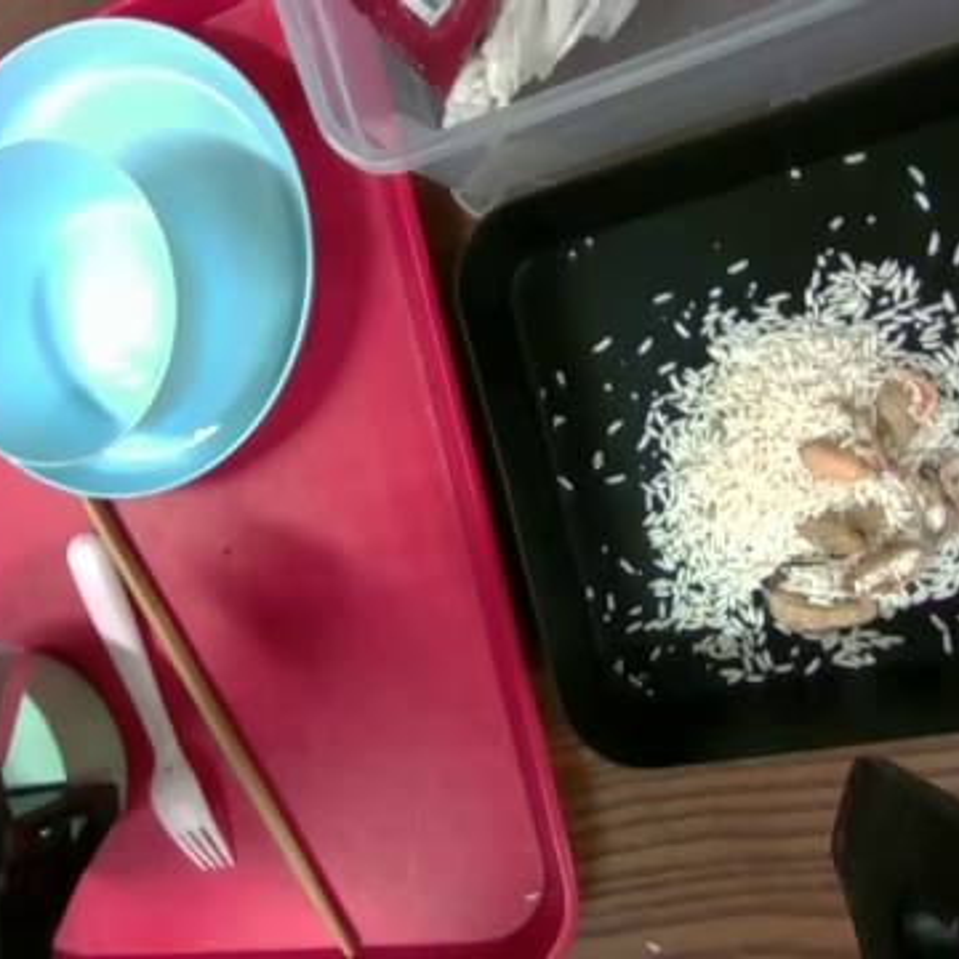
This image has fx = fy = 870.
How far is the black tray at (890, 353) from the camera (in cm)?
25.7
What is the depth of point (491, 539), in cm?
31.1
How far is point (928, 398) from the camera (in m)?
0.266
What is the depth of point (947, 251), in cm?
26.5
